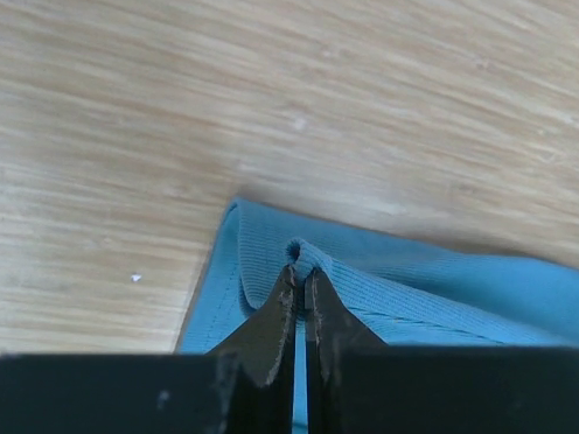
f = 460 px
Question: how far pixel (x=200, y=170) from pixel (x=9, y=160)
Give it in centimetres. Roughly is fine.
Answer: 7 cm

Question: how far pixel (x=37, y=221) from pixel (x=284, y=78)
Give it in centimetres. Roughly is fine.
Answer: 12 cm

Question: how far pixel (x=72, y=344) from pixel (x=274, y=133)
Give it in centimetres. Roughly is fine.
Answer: 13 cm

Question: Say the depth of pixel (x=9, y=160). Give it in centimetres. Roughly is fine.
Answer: 18 cm

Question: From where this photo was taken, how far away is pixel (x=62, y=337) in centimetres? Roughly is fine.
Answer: 20 cm

